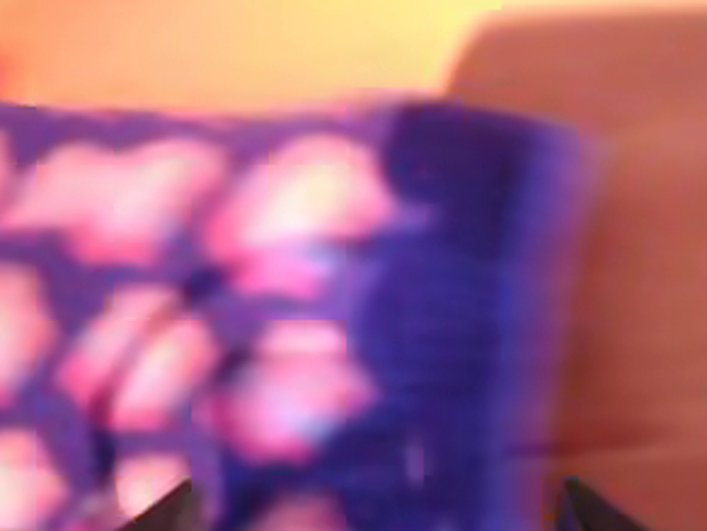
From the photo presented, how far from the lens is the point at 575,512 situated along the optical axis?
0.396ft

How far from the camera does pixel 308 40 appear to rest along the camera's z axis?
0.189m

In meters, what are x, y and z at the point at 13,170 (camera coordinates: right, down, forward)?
(-0.062, -0.017, 0.202)

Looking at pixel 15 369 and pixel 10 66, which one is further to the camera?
pixel 10 66

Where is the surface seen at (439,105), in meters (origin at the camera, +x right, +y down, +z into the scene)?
(0.013, -0.024, 0.163)

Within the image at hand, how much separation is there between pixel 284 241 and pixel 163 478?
46 mm

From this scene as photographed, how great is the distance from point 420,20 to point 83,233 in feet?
0.220

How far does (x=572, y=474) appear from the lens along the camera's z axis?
174 millimetres

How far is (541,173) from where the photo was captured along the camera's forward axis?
0.156 meters

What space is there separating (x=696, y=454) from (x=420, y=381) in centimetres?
4.4

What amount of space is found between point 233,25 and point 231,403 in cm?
6.8

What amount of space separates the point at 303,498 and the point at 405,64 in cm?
7.2

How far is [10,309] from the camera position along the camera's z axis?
0.637 feet

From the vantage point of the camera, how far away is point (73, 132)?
0.199 meters

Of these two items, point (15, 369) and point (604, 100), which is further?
point (15, 369)

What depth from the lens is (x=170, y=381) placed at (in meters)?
0.177

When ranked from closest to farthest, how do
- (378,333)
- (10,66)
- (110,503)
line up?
(378,333)
(110,503)
(10,66)

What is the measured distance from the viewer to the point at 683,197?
6.42 inches

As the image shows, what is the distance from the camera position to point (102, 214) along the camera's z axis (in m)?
0.187

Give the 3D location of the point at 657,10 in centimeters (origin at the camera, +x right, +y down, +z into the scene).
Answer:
(4.5, -3.7, 16.3)

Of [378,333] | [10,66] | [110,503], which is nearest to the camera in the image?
[378,333]

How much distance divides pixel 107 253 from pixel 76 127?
29mm

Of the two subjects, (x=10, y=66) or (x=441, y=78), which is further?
(x=10, y=66)
